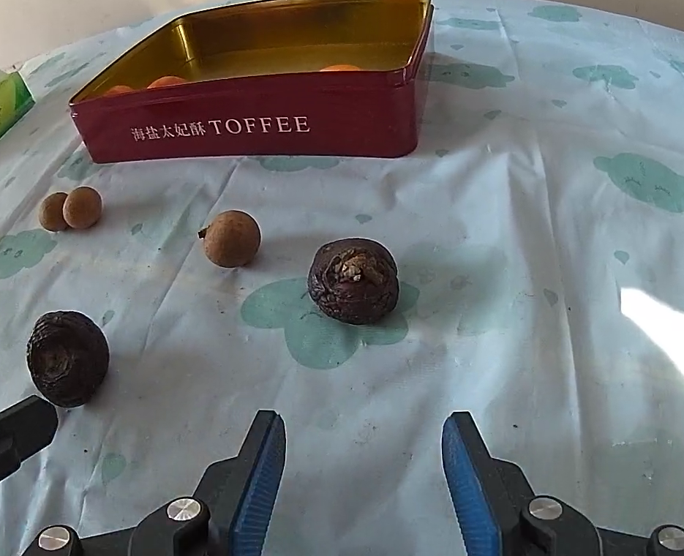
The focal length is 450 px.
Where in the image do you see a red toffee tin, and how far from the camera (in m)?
(249,130), 0.243 m

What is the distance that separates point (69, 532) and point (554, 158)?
256 mm

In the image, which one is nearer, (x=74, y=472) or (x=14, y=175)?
(x=74, y=472)

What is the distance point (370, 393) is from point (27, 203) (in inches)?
11.34

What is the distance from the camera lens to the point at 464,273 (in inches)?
7.02

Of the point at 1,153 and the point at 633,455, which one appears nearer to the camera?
the point at 633,455

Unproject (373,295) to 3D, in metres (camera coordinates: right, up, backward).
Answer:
(0.011, -0.006, -0.161)

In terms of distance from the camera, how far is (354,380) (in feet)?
0.51

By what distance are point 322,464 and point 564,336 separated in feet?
0.32

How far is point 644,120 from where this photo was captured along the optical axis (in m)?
0.25

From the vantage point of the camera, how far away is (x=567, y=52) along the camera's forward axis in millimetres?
326

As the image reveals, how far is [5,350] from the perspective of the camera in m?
0.19

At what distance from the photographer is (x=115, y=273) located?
0.21m

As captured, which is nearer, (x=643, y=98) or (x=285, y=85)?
(x=285, y=85)

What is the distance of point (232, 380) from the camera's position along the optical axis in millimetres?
161

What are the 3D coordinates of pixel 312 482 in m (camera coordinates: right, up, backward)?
(-0.010, -0.064, -0.133)

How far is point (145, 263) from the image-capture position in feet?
0.68
